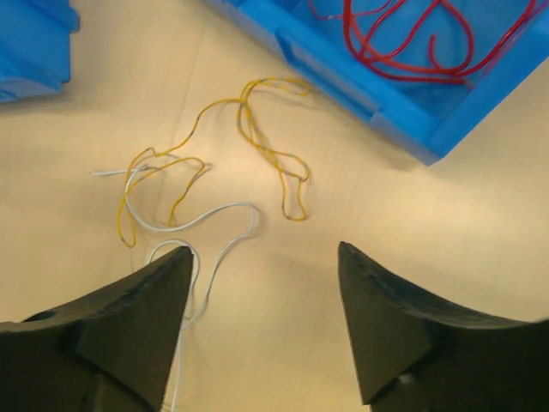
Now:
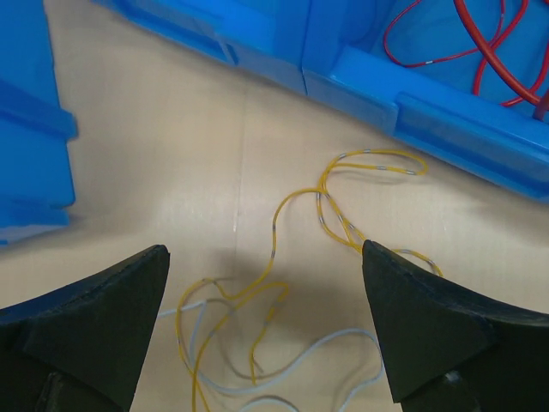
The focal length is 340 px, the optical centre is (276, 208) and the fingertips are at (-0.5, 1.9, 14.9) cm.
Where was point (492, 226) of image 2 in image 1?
[353, 147]
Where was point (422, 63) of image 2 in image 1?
[326, 17]
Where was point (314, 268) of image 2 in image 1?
[226, 155]
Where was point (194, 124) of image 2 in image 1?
[165, 35]
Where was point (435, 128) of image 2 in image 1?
[302, 59]
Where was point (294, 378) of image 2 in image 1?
[197, 229]
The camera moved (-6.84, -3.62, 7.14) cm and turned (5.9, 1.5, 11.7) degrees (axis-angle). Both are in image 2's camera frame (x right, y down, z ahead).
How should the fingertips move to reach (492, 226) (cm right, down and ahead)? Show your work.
Same point in image 1: (353, 147)
Lens distortion: small
With the camera's turn undone = (353, 147) rotated by (-5.9, -1.5, -11.7) degrees = (333, 170)
Disparity in x = 333 - 492 = -159 px
Pixels from centre = 333 - 276 = 57 px
Depth = (focal length * move right - pixels from centre * move ahead) / disparity = (340 * (-6.84) - 57 * 7.14) / (-159) = (-2325.6 - 406.98) / (-159) = -2732.58 / (-159) = 17.2 cm
Right of the camera: about 11.1 cm
Down from the camera: about 0.9 cm
From the fingertips = (right, down, depth) - fingertips = (11.1, 0.9, 17.2) - (-0.5, 1.9, 14.9) = (11.6, -1.0, 2.3) cm
Would closing now pinch that exact spot? no
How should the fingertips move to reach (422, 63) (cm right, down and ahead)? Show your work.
Same point in image 1: (326, 17)
Lens distortion: small
With the camera's turn undone = (326, 17) rotated by (-5.9, -1.5, -11.7) degrees = (281, 56)
Disparity in x = 281 - 422 = -141 px
Pixels from centre = 281 - 276 = 5 px
Depth = (focal length * move right - pixels from centre * move ahead) / disparity = (340 * (-6.84) - 5 * 7.14) / (-141) = (-2325.6 - 35.7) / (-141) = -2361.3 / (-141) = 16.7 cm
Right of the camera = (x - centre x) * depth / focal length = (422 - 276) * 16.7 / 340 = 7.2 cm
Down from the camera = (y - centre y) * depth / focal length = (63 - 208) * 16.7 / 340 = -7.1 cm
From the fingertips = (right, down, depth) - fingertips = (7.2, -7.1, 16.7) - (-0.5, 1.9, 14.9) = (7.7, -9.0, 1.8) cm
Would closing now pinch that exact spot? no
